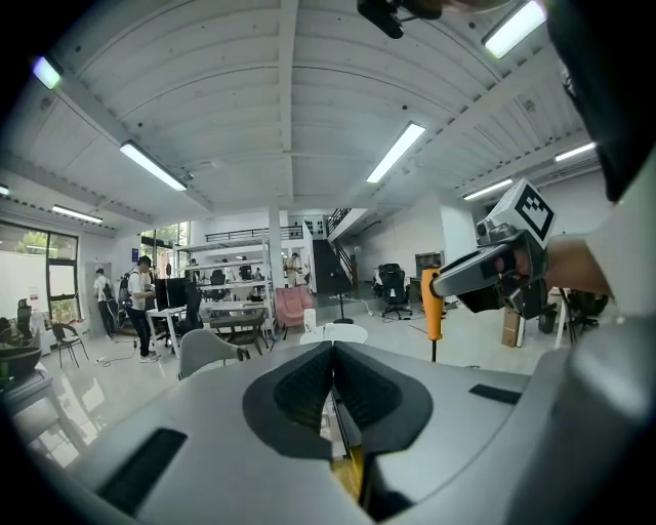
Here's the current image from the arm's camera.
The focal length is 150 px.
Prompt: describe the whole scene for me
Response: it's a wide fisheye view of a bright, white room with long ceiling lights, desks, chairs and metal shelving. dark gripper jaws sit at the bottom, and on the right an arm reaches in with another gripper device that has a black and white marker and holds an orange-handled screwdriver. a couple of people are standing over on the left in the background.

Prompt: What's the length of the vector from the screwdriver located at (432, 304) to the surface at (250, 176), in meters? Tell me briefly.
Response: About 3.1 m, straight-line.

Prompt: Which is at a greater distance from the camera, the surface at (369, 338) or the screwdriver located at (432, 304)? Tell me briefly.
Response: It would be the surface at (369, 338).

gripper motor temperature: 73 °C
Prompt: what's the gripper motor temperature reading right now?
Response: 73 °C

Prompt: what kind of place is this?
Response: a big indoor workshop or open office

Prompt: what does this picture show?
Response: a fisheye view past a gripper's dark jaws into a bright workspace, with another gripper device on the right holding an orange-handled screwdriver.

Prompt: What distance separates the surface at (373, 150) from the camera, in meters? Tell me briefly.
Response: I'd estimate 2.0 m.

